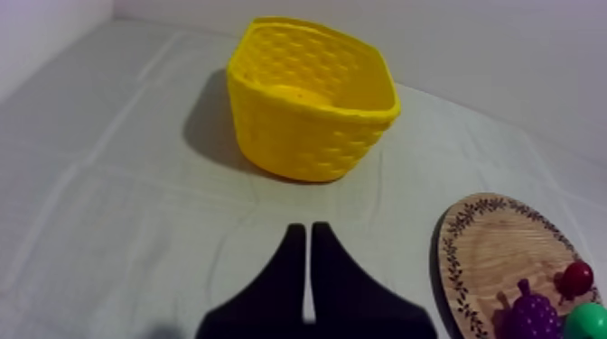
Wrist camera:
pixel (492, 243) observed depth = 40.9 centimetres
sensor-to-pixel (139, 78) distance = 50.5 centimetres
distance between pixel (24, 259) and pixel (134, 158) = 17.9 centimetres
depth of pixel (24, 259) = 24.0 centimetres
closer to camera (pixel (134, 158) vs pixel (434, 23)) = pixel (134, 158)
